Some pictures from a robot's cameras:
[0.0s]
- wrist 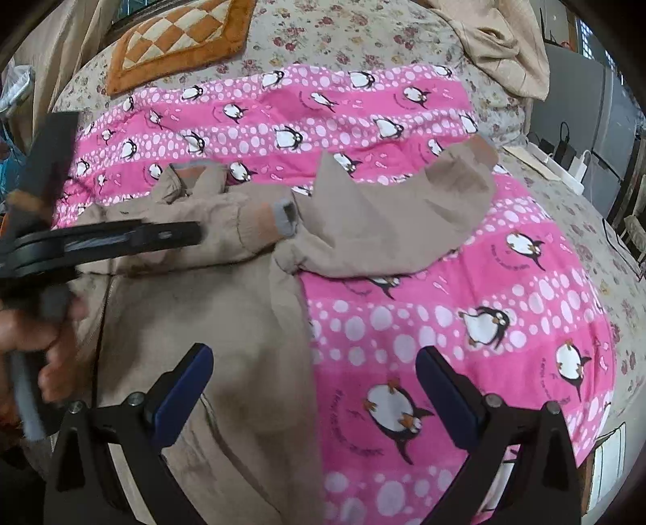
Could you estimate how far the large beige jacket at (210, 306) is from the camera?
201 mm.
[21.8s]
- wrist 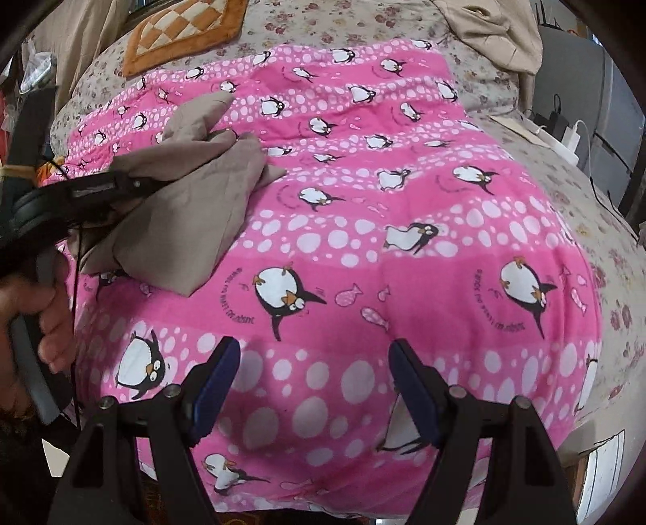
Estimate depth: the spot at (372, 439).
101 mm.
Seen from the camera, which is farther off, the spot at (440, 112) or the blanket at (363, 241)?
The spot at (440, 112).
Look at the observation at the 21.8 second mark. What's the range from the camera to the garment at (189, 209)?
189 mm.
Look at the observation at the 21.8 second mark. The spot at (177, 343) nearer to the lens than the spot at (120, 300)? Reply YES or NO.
YES.
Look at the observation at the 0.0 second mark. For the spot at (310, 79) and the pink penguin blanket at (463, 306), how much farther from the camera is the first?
163 mm.
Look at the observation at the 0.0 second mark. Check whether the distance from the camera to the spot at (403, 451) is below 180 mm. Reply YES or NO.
YES.
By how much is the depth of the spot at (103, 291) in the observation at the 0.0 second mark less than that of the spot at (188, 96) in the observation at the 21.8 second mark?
207 mm.
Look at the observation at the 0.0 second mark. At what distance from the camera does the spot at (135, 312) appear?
189 mm.
